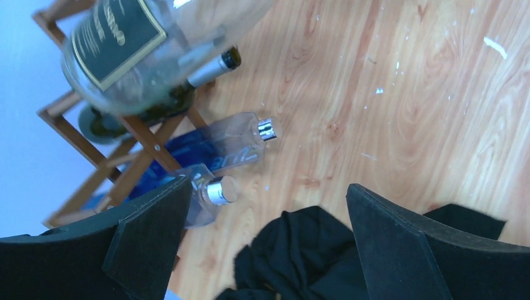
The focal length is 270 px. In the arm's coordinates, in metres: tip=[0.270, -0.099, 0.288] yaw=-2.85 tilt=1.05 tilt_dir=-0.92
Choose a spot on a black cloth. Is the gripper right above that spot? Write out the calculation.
Black cloth: at (299, 262)
Where the gripper would land: (370, 179)
Gap right in the image ≈ -0.078 m
Gap up in the image ≈ -0.111 m
Image right, in the arm's axes = (cos(yaw), sin(yaw)) = (cos(-2.85), sin(-2.85)) = (-0.958, -0.287)
Image up, in the arm's axes = (-sin(yaw), cos(yaw)) = (0.287, -0.958)
Move = gap right · image right + gap up · image up = -0.078 · (-0.958, -0.287) + (-0.111) · (0.287, -0.958) = (0.043, 0.129) m
Goal = tip + move = (0.270, -0.099) + (0.043, 0.129) = (0.313, 0.030) m
Length of the move = √(0.043² + 0.129²) = 0.136 m
Lined up (within 0.02 m)? 0.136 ≥ 0.02, so no
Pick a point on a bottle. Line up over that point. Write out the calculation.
Bottle: at (102, 128)
Where the gripper would land: (370, 179)
Gap right in the image ≈ -0.357 m
Gap up in the image ≈ 0.071 m
Image right, in the arm's axes = (cos(yaw), sin(yaw)) = (cos(-2.85), sin(-2.85)) = (-0.958, -0.287)
Image up, in the arm's axes = (-sin(yaw), cos(yaw)) = (0.287, -0.958)
Move = gap right · image right + gap up · image up = -0.357 · (-0.958, -0.287) + 0.071 · (0.287, -0.958) = (0.362, 0.034) m
Goal = tip + move = (0.270, -0.099) + (0.362, 0.034) = (0.632, -0.065) m
Length of the move = √(0.362² + 0.034²) = 0.364 m
Lined up before moving (within 0.02 m)? 0.364 ≥ 0.02, so no
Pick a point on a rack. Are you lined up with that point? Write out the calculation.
Rack: at (67, 102)
Where the gripper would land: (370, 179)
Gap right in the image ≈ -0.340 m
Gap up in the image ≈ 0.096 m
Image right, in the arm's axes = (cos(yaw), sin(yaw)) = (cos(-2.85), sin(-2.85)) = (-0.958, -0.287)
Image up, in the arm's axes = (-sin(yaw), cos(yaw)) = (0.287, -0.958)
Move = gap right · image right + gap up · image up = -0.340 · (-0.958, -0.287) + 0.096 · (0.287, -0.958) = (0.353, 0.006) m
Goal = tip + move = (0.270, -0.099) + (0.353, 0.006) = (0.623, -0.093) m
Length of the move = √(0.353² + 0.006²) = 0.353 m
Lined up (within 0.02 m)? 0.353 ≥ 0.02, so no
